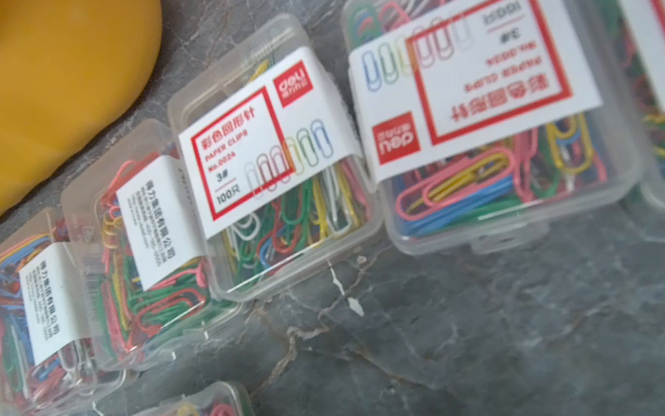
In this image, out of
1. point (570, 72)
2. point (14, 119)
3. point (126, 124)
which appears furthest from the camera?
point (126, 124)

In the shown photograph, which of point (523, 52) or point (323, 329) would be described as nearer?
point (523, 52)

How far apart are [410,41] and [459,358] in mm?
78

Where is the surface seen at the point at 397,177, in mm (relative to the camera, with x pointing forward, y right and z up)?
(94, 15, 6)

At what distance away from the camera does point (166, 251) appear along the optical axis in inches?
4.41

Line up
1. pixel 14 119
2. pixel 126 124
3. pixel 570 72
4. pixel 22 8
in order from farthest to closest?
pixel 126 124, pixel 14 119, pixel 22 8, pixel 570 72

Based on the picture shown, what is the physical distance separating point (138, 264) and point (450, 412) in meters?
0.099

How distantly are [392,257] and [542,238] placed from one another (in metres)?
0.039

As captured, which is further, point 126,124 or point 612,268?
point 126,124

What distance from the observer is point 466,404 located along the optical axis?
3.85 inches

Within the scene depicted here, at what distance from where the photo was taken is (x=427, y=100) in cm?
9.4

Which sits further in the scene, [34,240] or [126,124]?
[126,124]

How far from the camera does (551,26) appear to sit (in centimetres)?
8.8

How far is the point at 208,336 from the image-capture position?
123 millimetres

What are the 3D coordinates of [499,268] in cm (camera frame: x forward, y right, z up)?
(10.4, 4.5, -1.6)

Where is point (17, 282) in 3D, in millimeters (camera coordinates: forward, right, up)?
(136, -120, -27)

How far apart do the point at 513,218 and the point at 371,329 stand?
48 millimetres

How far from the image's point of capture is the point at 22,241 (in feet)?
0.459

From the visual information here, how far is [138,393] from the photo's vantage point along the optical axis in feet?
0.438

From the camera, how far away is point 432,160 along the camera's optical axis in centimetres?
9.0

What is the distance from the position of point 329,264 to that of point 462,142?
0.175 ft

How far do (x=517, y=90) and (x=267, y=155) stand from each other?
0.062 metres

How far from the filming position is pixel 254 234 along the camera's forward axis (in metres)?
0.105
